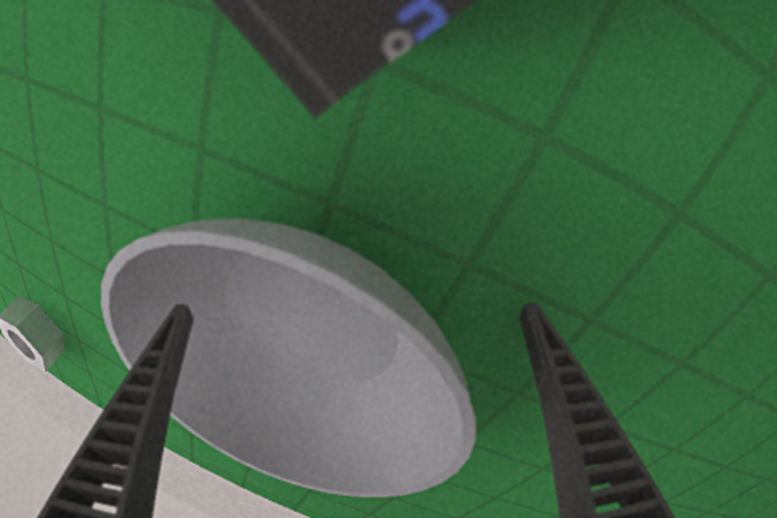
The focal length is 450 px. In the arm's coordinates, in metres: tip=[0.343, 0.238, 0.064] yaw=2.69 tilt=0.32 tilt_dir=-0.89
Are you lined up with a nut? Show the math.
Nut: at (31, 332)
Spot straight below the gripper: (368, 284)
Offset right in the image ≈ -0.189 m
Offset up in the image ≈ -0.080 m
Image right, in the arm's axes = (cos(yaw), sin(yaw)) = (cos(2.69), sin(2.69)) = (-0.900, 0.436)
Image up, in the arm's axes = (-sin(yaw), cos(yaw)) = (-0.436, -0.900)
Move = offset right × image right + offset up × image up = -0.189 × (-0.900, 0.436) + (-0.080) × (-0.436, -0.900) = (0.205, -0.010) m
Goal = tip + move = (0.343, 0.238) + (0.205, -0.010) = (0.548, 0.228) m
Length of the move = √(0.205² + (-0.010)²) = 0.205 m
Lined up (within 0.02 m)? 0.205 ≥ 0.02, so no
